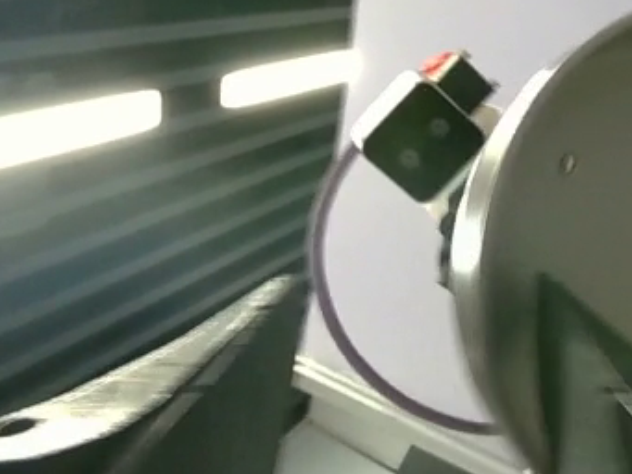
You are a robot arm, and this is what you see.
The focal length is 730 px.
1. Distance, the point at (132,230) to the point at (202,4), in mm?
759
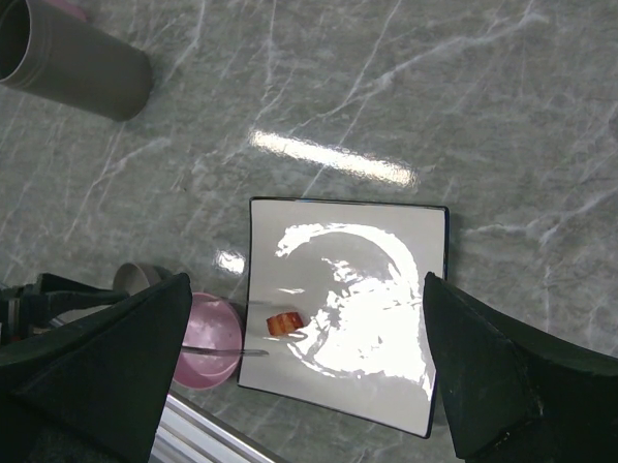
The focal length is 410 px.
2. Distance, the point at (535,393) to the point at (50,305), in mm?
342
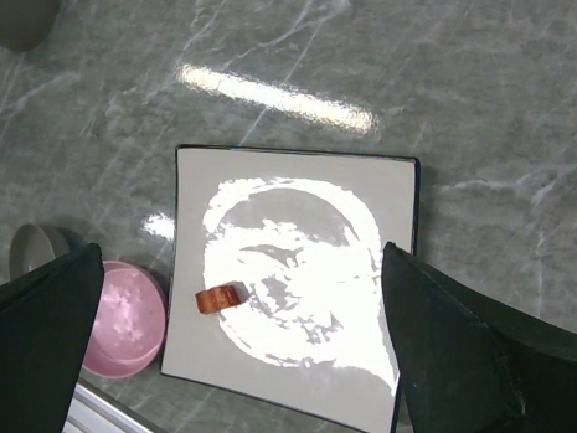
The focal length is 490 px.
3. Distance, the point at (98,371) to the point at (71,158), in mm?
225
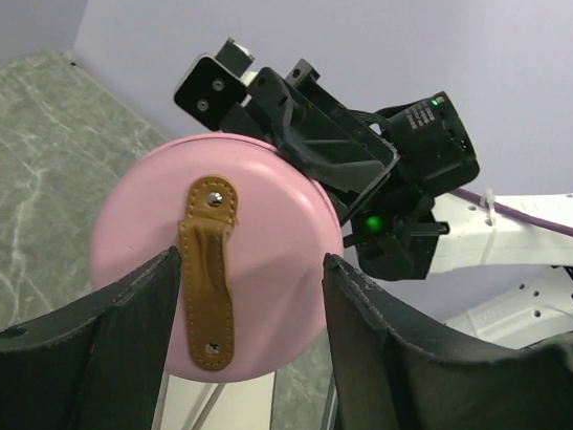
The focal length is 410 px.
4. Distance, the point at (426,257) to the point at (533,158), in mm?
438
